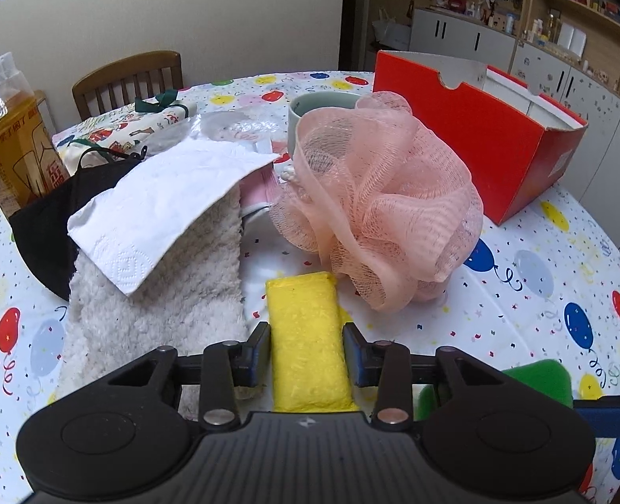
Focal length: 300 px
Question: How far back from the lens is the spot at <449, 31>? [inches] Answer in a sentence.
Answer: Looking through the camera, the spot at <449, 31> is about 63.8 inches away.

Question: Estimate the camera's range to the spot at <520, 93>. [inches] Answer in a sentence.
Answer: Along the camera's viewing axis, the spot at <520, 93> is 13.9 inches out.

Question: i need the depth for the spot at <455, 193>
[inches] Answer in a sentence.
Answer: The spot at <455, 193> is at a depth of 4.5 inches.

Question: Which is at less depth: the spot at <254, 110> or the spot at <520, 349>? Answer in a sentence.
Answer: Of the spot at <254, 110> and the spot at <520, 349>, nearest the camera position is the spot at <520, 349>.

Question: Compare the depth of the spot at <383, 142> and the spot at <545, 317>. Which is farther? Answer in a sentence.
Answer: Of the spot at <383, 142> and the spot at <545, 317>, the more remote from the camera is the spot at <545, 317>.

Question: Find the real distance, not the image one, between the spot at <449, 31> and the spot at <383, 142>. [inches] Answer in a sentence.
Answer: Taking depth into account, the spot at <449, 31> and the spot at <383, 142> are 96.6 inches apart.

